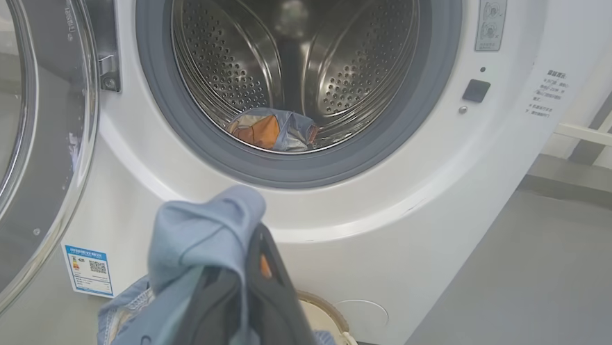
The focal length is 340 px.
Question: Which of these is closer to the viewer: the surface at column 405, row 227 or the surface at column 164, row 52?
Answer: surface at column 164, row 52

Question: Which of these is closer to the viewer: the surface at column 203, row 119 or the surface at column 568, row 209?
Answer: surface at column 203, row 119

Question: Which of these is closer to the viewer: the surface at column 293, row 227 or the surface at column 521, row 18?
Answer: surface at column 521, row 18

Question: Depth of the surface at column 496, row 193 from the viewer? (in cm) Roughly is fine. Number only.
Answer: 44

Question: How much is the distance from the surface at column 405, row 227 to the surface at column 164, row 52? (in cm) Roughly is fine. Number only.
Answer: 36

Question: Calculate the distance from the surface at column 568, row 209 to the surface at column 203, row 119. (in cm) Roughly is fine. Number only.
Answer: 136

